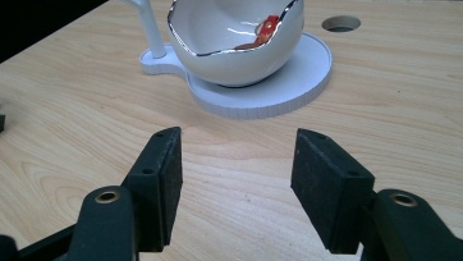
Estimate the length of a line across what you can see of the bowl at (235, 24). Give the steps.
Physical size ≈ 12.3 cm
Opposite edges: (170, 37), (299, 37)
Size in the image = 299 - 170 = 129 px
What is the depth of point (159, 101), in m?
0.34
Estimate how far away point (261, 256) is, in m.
0.19
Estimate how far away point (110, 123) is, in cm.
32.8
